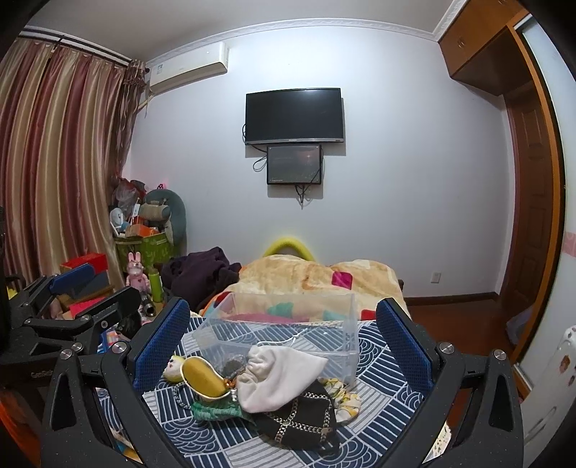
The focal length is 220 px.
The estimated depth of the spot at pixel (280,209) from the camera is 168.8 centimeters.
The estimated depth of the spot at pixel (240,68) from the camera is 148.7 centimeters.
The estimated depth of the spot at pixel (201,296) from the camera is 80.9 centimeters.
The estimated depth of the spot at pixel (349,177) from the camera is 153.8 centimeters.
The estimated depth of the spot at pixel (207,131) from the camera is 165.7 centimeters.
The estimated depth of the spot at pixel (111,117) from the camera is 141.5 centimeters.
